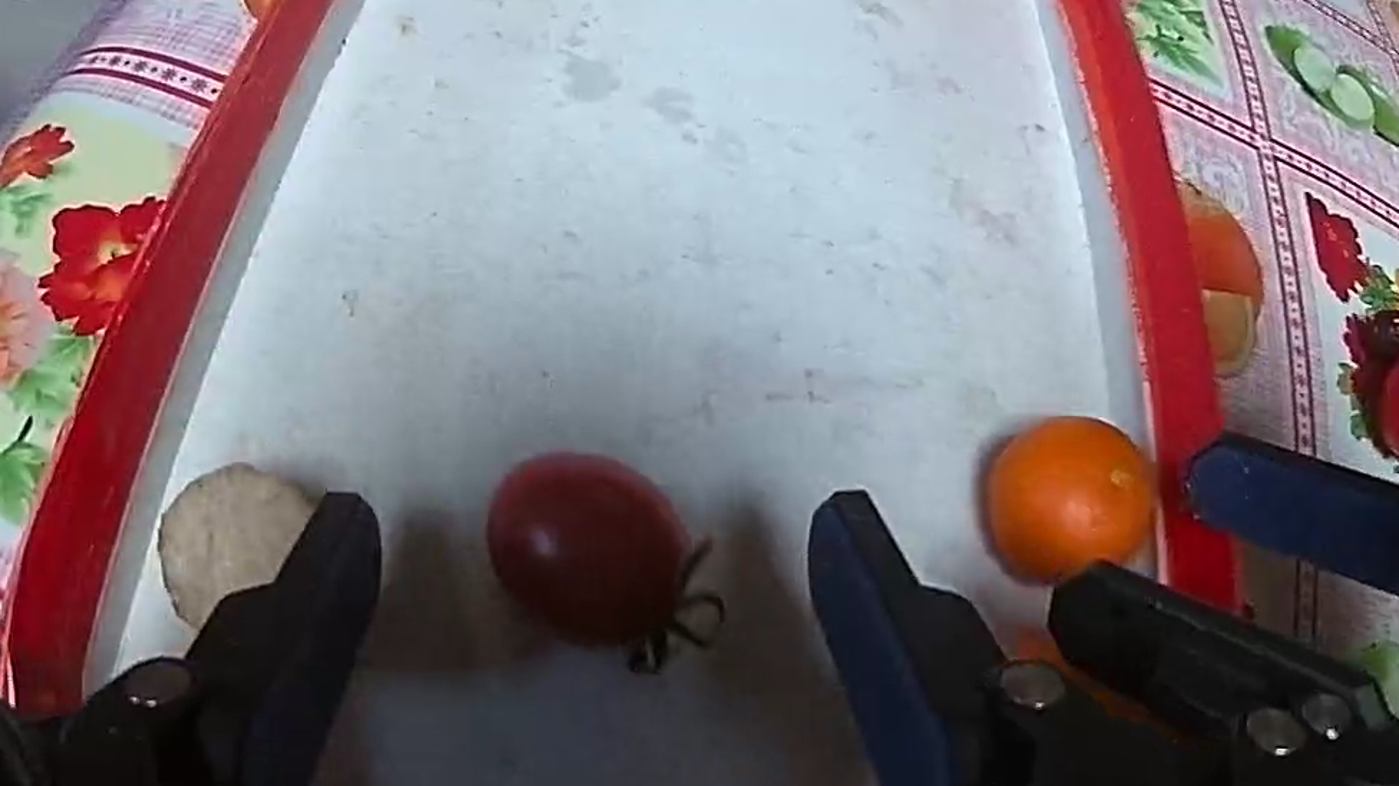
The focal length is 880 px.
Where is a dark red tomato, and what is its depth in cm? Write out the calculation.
Position in the image: (590, 544)
Endpoints: (487, 536), (683, 562)
Apparent size = sqrt((683 - 487)**2 + (562 - 536)**2) = 198 px
Physical size ~ 3.0 cm
Depth = focal length * physical size / apparent size = 880 * 3.0 / 198 = 13.3 cm
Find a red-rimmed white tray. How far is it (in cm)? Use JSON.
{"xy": [710, 124], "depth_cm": 19.9}
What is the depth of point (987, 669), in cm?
7.6
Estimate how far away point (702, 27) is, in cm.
21.4
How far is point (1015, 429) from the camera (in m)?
0.168
